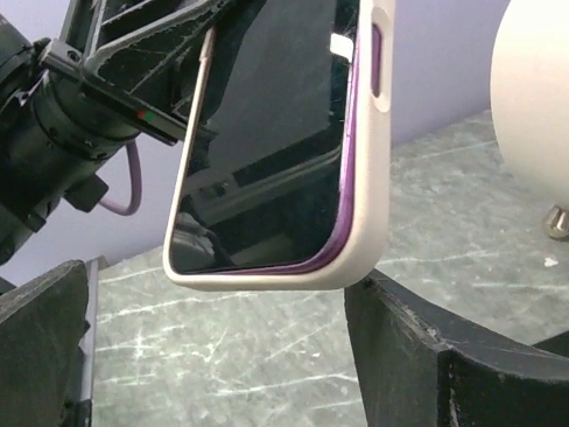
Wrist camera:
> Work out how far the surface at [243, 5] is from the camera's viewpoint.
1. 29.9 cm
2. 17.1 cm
2.
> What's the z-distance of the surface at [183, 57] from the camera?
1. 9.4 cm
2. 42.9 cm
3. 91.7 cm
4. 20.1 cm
4.
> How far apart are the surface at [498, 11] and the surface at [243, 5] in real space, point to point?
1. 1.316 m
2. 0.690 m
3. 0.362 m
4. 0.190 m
2.
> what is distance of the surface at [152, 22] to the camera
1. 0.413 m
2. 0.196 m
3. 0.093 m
2.
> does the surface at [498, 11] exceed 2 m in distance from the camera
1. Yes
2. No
2.
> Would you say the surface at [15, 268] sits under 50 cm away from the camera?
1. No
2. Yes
1.
